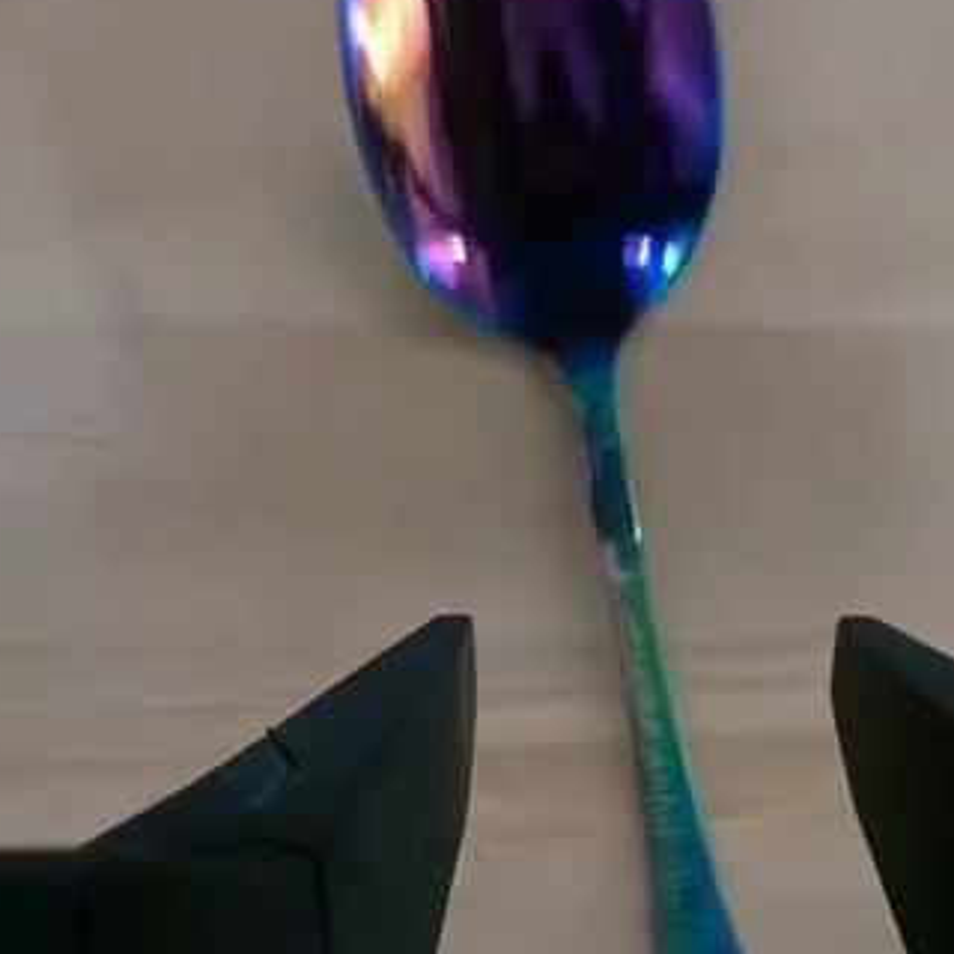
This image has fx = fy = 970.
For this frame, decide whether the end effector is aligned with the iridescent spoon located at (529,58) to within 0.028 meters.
Nope.

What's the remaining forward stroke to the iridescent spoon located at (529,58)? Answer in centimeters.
Approximately 1.8 centimeters.

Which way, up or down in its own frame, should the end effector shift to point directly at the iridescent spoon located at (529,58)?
Up.

